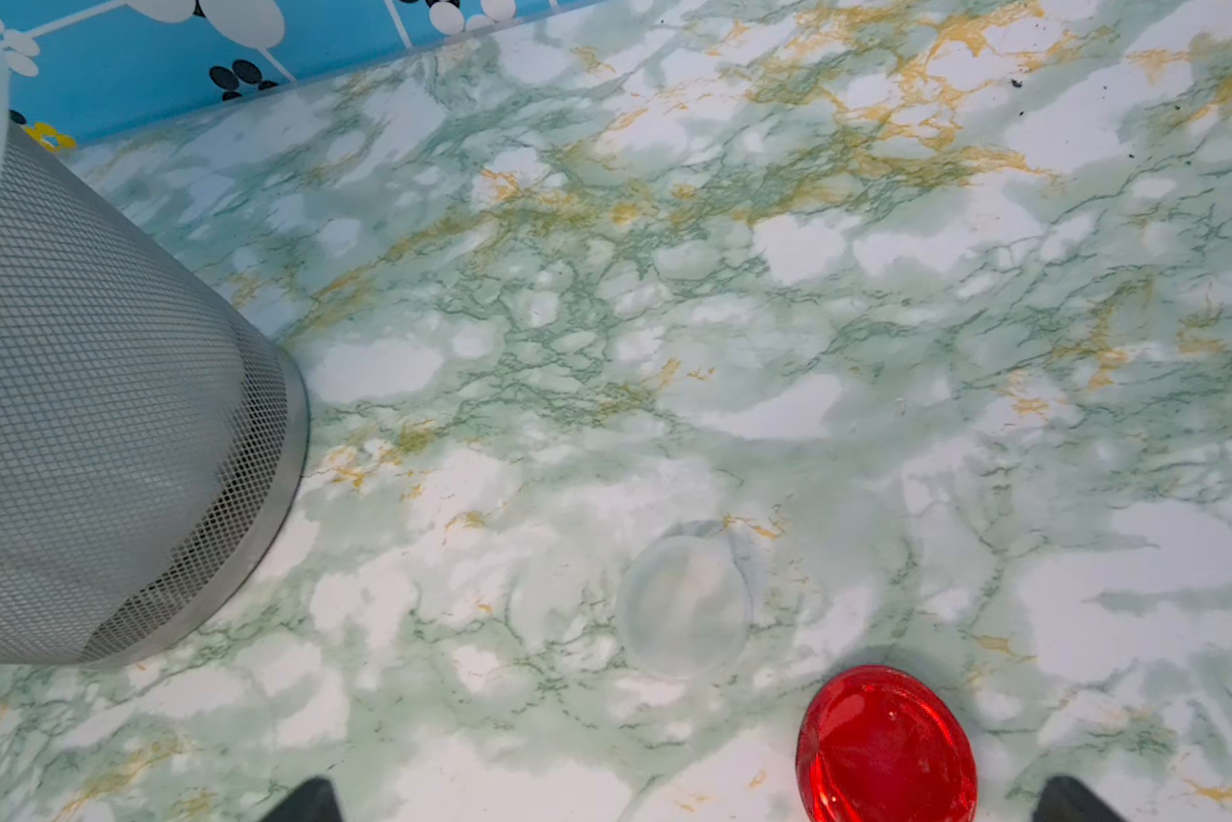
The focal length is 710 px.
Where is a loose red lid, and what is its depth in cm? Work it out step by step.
Pixel: (887, 770)
Edge pixels: (809, 817), (960, 726)
Apparent size = √((960 − 809)² + (817 − 726)²) = 176 px
Actual size ≈ 6.1 cm
Depth = focal length × actual size ÷ apparent size = 710 × 6.1 ÷ 176 = 24.6 cm
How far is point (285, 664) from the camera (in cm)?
33.3
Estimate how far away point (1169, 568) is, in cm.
27.0
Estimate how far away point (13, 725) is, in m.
0.352
